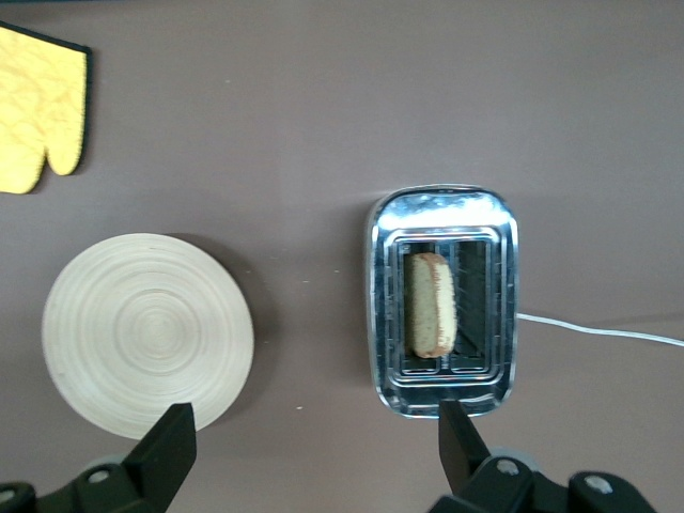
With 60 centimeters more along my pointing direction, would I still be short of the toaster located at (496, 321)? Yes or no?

no

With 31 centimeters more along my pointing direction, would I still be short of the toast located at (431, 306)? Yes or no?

no

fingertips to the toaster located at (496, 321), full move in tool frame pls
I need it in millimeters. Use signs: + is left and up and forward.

[-174, -39, 269]

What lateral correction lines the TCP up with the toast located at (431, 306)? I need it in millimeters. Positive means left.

-97

